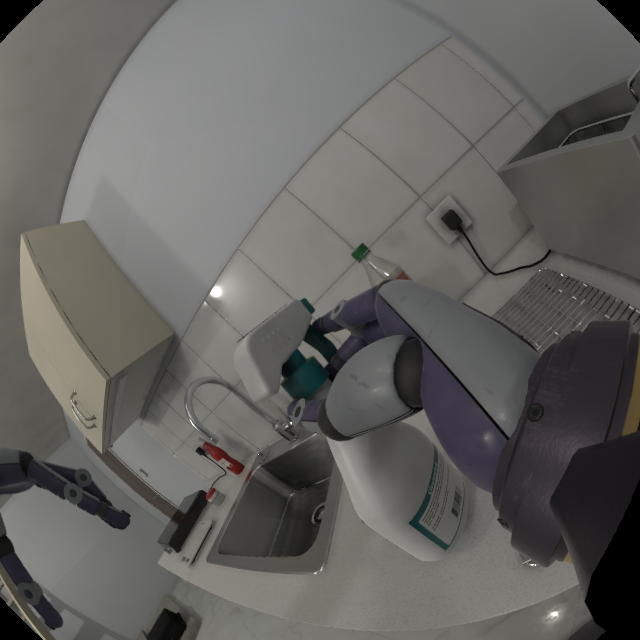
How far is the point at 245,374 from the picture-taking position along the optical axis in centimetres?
15.8

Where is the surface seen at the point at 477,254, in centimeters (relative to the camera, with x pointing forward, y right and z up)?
(49.9, 36.4, 15.1)

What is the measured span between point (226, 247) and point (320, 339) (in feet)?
1.820

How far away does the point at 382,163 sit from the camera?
1.630ft

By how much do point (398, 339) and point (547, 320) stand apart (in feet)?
1.251

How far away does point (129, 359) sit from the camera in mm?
597

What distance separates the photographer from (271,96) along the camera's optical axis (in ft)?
1.547

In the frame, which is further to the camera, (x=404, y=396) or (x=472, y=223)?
(x=472, y=223)

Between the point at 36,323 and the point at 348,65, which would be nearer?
the point at 348,65

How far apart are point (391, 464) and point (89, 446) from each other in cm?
353.1

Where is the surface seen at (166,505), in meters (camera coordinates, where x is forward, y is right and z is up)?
(1.775, -1.564, -1.890)

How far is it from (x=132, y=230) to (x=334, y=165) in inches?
28.23

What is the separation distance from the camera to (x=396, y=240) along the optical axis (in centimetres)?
55.9

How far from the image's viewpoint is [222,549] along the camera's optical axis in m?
0.502

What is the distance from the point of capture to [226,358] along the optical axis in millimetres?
787

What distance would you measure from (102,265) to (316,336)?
38.18 inches

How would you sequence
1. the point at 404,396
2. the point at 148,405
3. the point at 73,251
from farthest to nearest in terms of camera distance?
the point at 148,405, the point at 73,251, the point at 404,396

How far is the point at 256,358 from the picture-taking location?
6.06 inches

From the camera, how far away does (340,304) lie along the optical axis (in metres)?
0.182

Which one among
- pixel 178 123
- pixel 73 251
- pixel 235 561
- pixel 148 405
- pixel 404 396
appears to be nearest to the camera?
pixel 404 396

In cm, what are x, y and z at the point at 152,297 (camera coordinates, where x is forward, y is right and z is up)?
(77.2, -59.8, 8.0)

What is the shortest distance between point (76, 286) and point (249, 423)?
2.635 feet

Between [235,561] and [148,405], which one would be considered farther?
[148,405]
